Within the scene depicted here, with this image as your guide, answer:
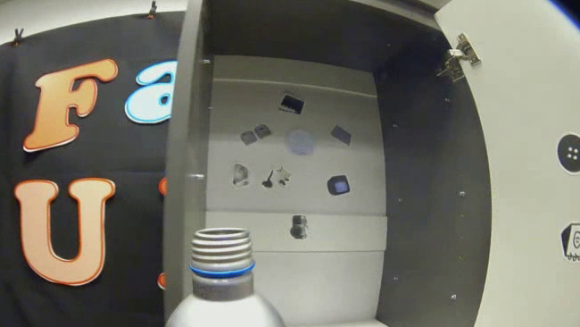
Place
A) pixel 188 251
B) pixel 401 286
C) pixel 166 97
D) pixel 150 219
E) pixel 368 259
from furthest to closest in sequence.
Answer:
1. pixel 166 97
2. pixel 150 219
3. pixel 368 259
4. pixel 401 286
5. pixel 188 251

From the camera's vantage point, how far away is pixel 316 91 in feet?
2.040

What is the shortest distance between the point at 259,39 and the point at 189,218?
453mm

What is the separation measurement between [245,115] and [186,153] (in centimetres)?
37.0

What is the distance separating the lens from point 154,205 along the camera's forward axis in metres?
0.628

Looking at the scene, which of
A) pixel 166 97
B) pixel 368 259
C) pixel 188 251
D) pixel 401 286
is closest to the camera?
pixel 188 251

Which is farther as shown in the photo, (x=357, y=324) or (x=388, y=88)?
(x=388, y=88)

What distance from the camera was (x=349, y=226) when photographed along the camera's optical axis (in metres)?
0.543

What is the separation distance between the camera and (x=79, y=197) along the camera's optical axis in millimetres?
584

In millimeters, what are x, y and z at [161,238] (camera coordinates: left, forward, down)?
(307, 613, 201)

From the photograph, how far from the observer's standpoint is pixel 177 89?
219mm

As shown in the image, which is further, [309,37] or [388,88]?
[388,88]

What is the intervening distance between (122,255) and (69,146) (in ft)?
1.259

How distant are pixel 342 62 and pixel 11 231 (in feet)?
3.394

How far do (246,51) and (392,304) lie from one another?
65.5cm

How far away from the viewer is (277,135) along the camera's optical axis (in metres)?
0.572

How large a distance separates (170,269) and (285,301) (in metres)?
0.370

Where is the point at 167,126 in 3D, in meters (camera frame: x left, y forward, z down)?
(0.312, 0.695, -0.121)

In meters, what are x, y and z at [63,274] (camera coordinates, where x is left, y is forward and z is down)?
(0.590, 0.519, 0.308)

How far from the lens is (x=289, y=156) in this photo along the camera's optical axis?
564 millimetres

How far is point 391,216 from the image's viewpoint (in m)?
0.554

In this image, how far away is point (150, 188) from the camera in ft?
2.094

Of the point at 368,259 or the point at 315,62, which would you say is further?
the point at 315,62
